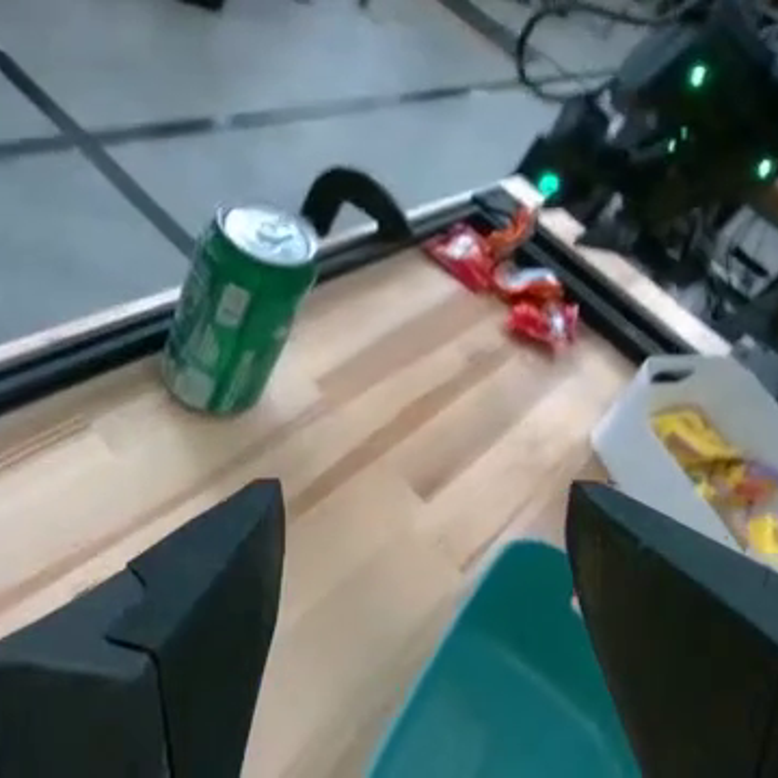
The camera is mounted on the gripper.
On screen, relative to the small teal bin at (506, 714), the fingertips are higher.
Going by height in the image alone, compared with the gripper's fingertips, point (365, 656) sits lower.
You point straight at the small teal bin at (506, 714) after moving 6 centimeters right and 23 centimeters down.
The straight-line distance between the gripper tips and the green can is 26 centimeters.
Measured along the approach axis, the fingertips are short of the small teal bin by 19 centimeters.
